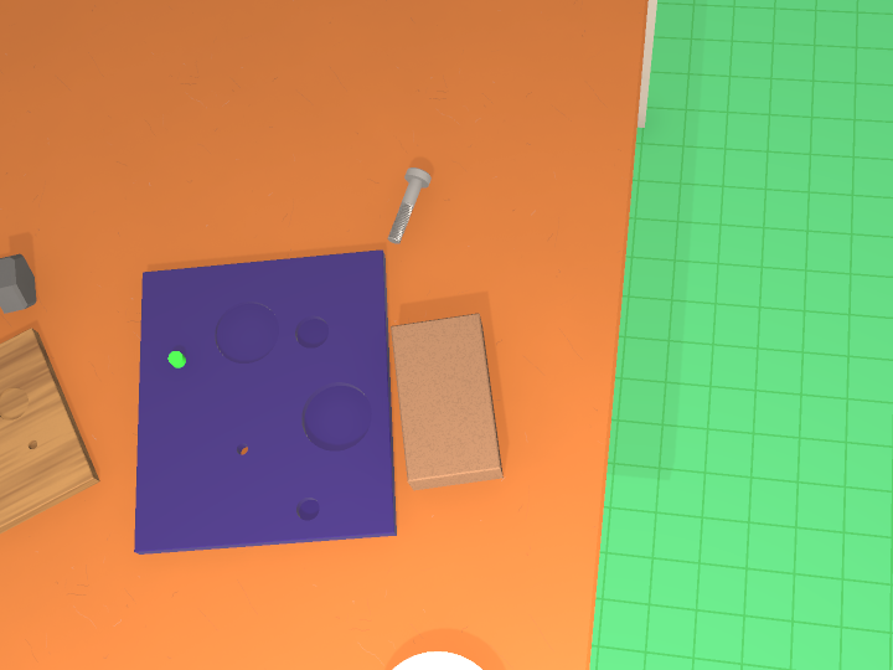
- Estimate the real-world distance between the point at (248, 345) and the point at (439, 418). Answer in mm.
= 125
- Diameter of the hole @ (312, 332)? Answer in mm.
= 19
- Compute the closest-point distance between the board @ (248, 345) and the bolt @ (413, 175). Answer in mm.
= 7
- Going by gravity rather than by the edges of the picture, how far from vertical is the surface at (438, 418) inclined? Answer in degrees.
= 90
